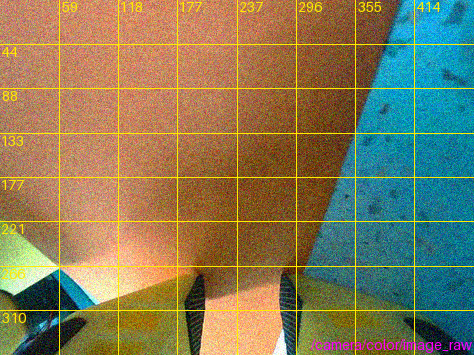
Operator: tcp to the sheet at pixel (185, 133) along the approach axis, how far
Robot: 7 millimetres
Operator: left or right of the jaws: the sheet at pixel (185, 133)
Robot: left
